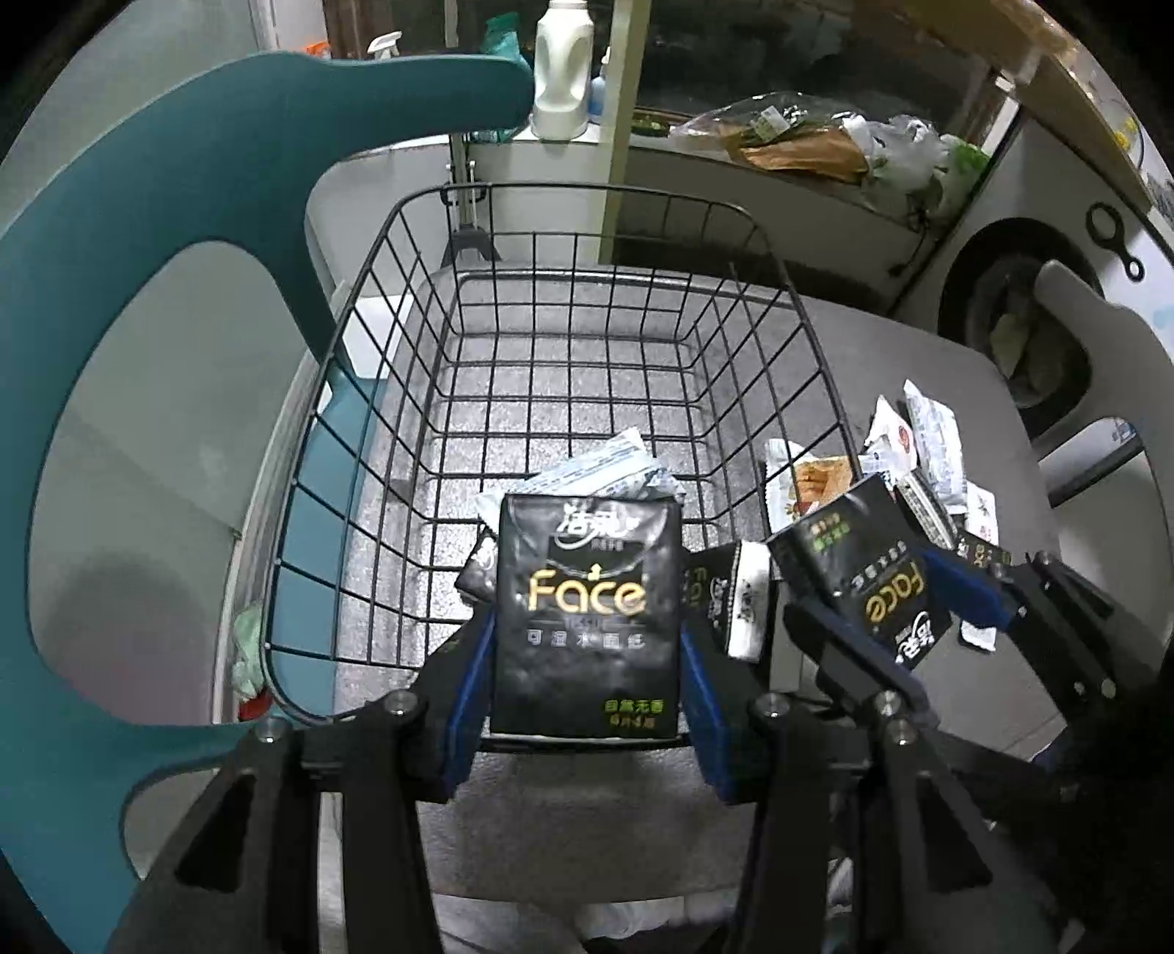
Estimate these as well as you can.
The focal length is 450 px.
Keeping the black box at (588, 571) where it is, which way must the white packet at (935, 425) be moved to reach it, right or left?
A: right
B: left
B: left
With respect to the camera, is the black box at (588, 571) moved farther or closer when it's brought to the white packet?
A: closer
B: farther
B: farther
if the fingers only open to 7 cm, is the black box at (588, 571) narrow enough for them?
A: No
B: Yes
B: Yes
